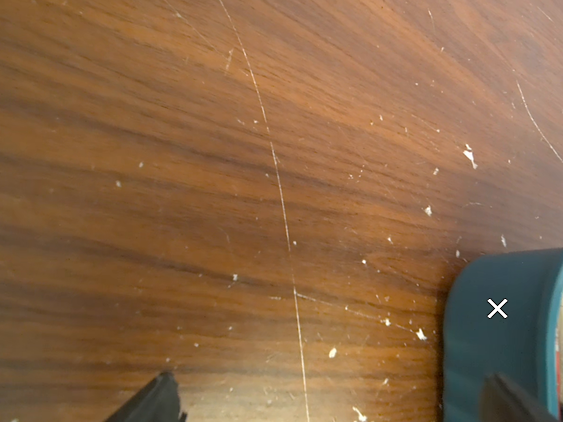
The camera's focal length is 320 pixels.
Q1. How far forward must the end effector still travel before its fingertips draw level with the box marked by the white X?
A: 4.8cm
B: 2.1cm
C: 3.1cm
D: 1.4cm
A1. A

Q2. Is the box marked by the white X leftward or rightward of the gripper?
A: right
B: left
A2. A

